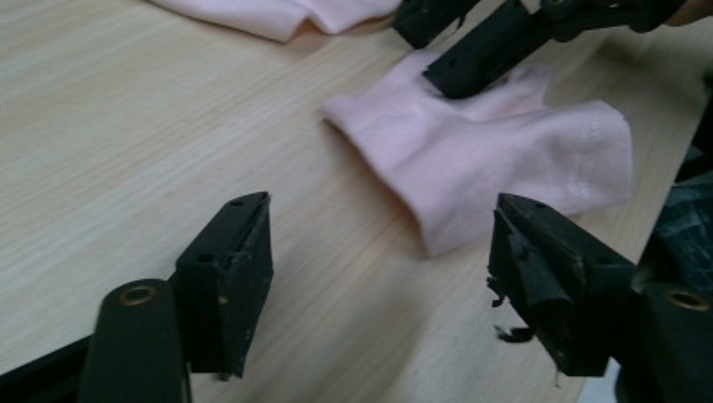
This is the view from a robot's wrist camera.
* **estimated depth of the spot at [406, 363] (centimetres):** 11.3
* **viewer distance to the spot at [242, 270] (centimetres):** 7.4
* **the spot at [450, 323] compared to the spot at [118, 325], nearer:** spot at [118, 325]
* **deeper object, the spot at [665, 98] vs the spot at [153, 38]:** spot at [665, 98]
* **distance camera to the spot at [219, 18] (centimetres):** 15.0
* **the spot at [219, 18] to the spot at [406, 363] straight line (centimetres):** 14.2
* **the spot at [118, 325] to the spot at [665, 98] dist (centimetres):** 26.7
